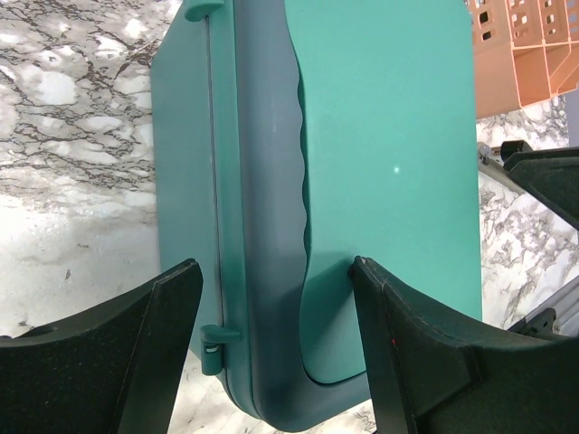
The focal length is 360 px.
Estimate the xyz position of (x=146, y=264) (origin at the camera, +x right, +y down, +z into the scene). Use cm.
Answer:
(-10.3, 3.0, 24.8)

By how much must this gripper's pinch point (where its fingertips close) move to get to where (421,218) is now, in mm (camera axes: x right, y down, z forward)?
(70, -20, 24)

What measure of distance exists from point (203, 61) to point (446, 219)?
14.0cm

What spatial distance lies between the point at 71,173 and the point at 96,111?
4.4cm

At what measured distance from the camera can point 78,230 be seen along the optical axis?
225mm

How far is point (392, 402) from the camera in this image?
0.311 ft

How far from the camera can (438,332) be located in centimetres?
7.1

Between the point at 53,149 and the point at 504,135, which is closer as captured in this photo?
the point at 53,149

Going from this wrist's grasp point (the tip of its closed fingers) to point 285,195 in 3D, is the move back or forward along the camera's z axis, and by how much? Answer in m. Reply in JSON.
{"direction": "back", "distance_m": 0.019}

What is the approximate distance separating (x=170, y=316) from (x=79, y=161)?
6.54 inches

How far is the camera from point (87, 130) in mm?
228

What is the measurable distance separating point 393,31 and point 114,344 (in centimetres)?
16.7

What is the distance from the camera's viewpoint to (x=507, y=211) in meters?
0.533

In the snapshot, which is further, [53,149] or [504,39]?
[504,39]

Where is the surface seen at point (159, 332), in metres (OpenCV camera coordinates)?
(-0.038, 0.032, 0.102)

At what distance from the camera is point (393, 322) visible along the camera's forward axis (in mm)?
93

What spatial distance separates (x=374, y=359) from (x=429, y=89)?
0.135 m

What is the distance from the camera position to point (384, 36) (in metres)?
0.159

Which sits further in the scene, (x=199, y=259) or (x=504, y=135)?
(x=504, y=135)

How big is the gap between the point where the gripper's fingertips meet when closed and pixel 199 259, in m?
0.041

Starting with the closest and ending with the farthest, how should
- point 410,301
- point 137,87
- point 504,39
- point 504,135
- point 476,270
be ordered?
1. point 410,301
2. point 476,270
3. point 137,87
4. point 504,39
5. point 504,135

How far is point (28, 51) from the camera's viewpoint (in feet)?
0.693

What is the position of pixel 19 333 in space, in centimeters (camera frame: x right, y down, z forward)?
(-16.2, 6.6, 20.8)

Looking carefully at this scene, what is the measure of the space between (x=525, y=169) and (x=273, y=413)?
19.5cm

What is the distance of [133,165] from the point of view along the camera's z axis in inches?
9.59

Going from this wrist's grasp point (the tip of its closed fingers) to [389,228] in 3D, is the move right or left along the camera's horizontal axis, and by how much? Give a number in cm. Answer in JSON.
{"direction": "right", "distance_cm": 5.1}

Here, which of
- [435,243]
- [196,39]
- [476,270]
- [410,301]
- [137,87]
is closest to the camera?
[410,301]
